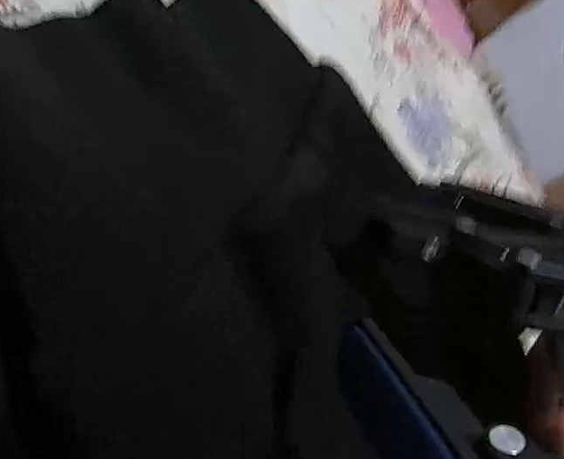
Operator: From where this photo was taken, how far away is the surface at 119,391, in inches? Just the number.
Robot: 3.6
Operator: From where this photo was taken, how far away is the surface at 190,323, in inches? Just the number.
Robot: 3.8
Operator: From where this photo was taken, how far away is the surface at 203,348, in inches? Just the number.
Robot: 3.9
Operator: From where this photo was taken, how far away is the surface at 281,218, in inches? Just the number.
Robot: 5.1
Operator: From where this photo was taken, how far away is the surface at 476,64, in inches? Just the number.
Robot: 67.5
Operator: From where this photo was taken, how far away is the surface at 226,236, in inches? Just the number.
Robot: 4.4
